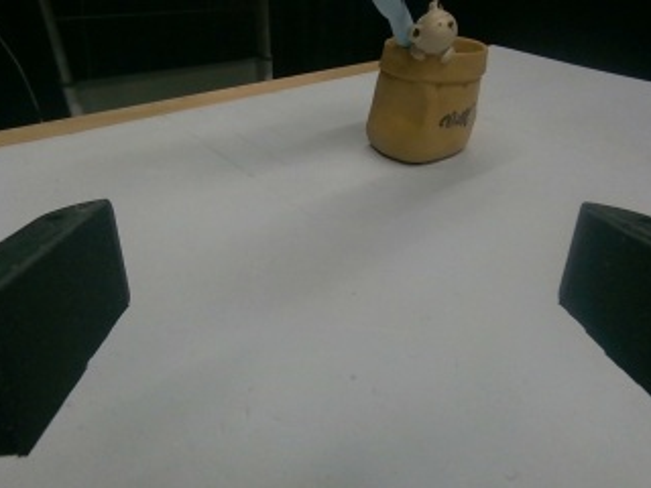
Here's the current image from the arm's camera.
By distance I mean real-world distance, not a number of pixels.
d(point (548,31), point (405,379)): 143.2 centimeters.
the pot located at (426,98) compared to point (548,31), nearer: The pot located at (426,98).
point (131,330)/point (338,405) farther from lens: Point (131,330).
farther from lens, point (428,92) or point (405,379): Point (428,92).
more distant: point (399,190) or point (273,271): Point (399,190).
